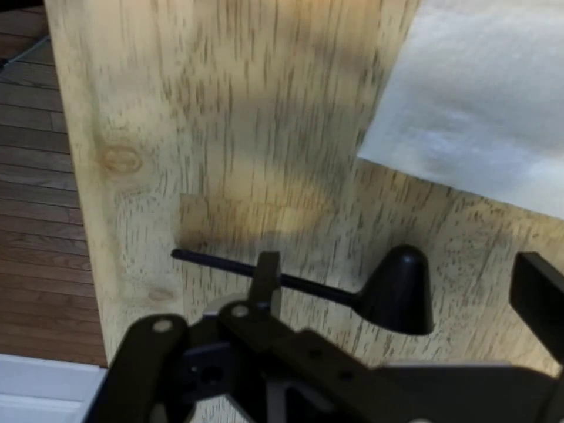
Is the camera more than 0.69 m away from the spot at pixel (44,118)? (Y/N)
Y
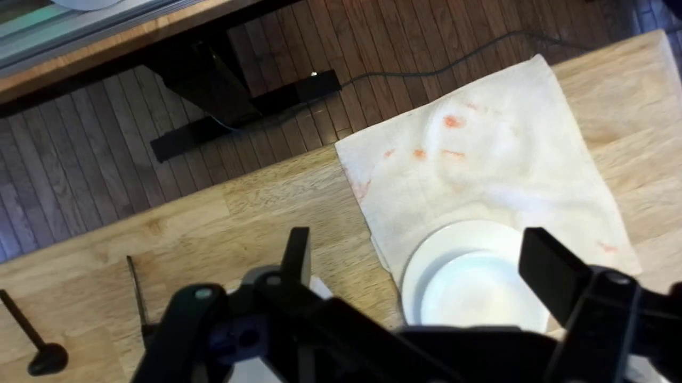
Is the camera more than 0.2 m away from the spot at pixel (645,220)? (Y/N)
Y
